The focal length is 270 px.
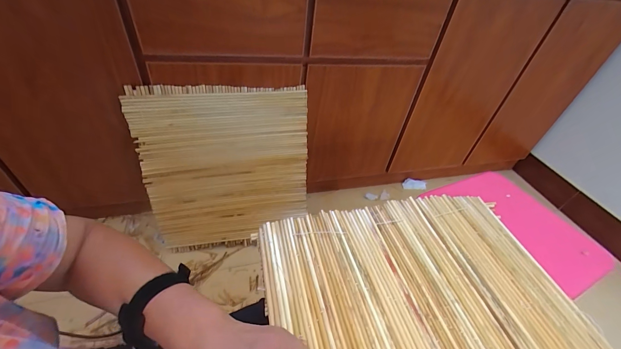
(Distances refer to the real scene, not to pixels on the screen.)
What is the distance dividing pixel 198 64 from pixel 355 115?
1.539ft

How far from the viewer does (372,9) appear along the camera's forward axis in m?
0.673

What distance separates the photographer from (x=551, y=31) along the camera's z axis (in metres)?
0.894

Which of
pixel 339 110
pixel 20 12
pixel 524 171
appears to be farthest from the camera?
pixel 524 171

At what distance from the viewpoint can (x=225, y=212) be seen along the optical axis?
83.0 centimetres

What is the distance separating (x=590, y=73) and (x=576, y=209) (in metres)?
0.546

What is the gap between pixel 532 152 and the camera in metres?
1.279

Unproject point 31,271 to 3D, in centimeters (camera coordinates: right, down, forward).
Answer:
(-26.4, 9.2, 25.9)

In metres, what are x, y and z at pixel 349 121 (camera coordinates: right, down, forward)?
(0.125, -0.171, 0.874)

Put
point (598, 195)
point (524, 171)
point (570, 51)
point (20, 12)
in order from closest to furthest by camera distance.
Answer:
point (20, 12)
point (570, 51)
point (598, 195)
point (524, 171)

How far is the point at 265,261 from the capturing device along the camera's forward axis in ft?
1.273

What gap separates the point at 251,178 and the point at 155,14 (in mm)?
446

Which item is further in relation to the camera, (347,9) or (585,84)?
(585,84)

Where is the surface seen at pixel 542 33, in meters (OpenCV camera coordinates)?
(0.758, -0.460, 0.894)

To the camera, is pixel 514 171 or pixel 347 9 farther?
pixel 514 171

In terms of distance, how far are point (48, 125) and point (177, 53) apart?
0.365 meters

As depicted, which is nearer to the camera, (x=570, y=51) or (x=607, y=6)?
(x=607, y=6)

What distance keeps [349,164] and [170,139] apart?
0.594 meters

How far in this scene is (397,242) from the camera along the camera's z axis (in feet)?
1.427

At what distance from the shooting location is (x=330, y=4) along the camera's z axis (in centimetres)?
63.8

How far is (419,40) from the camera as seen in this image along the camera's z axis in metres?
0.772

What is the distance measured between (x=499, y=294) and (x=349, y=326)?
22.9 centimetres

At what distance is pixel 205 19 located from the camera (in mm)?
574
